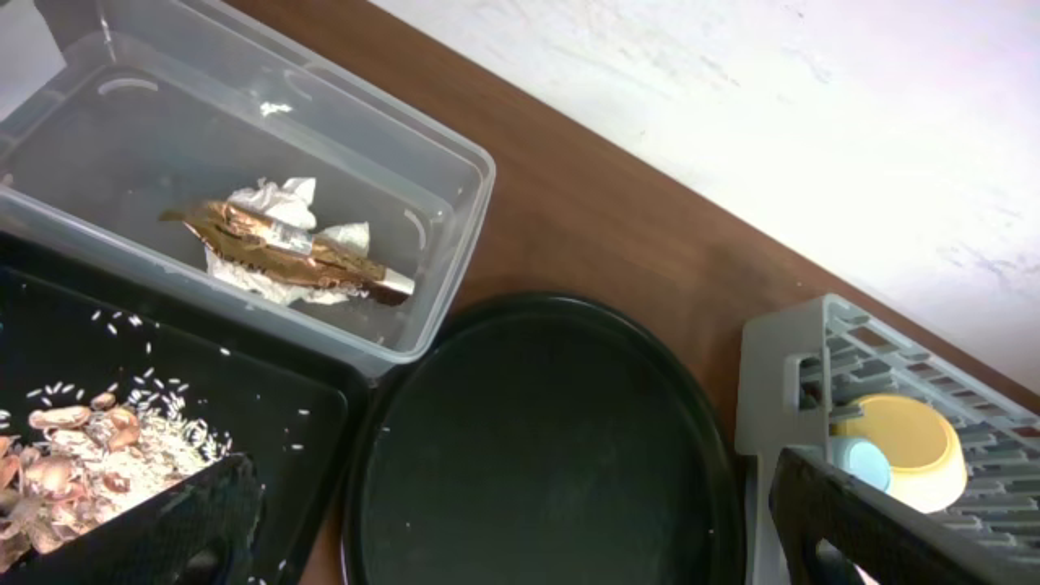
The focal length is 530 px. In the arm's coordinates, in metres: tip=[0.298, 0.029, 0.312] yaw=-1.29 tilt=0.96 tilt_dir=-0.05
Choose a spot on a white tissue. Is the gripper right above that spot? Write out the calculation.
White tissue: at (283, 202)
Where the gripper would land: (325, 519)
Offset right in the picture ≈ -0.066 m
Offset up in the picture ≈ 0.211 m
Picture right, in the arm's axes = (cos(yaw), sin(yaw)) = (cos(-1.29), sin(-1.29)) = (0.277, -0.961)
Picture up, in the arm's axes = (-sin(yaw), cos(yaw)) = (0.961, 0.277)
Move = offset right · picture right + offset up · picture up = -0.066 · (0.277, -0.961) + 0.211 · (0.961, 0.277) = (0.184, 0.122) m
New position = tip + move = (0.298, 0.029) + (0.184, 0.122) = (0.482, 0.151) m
Length of the move = √(0.184² + 0.122²) = 0.221 m
Lined up (within 0.02 m)? 0.221 ≥ 0.02, so no
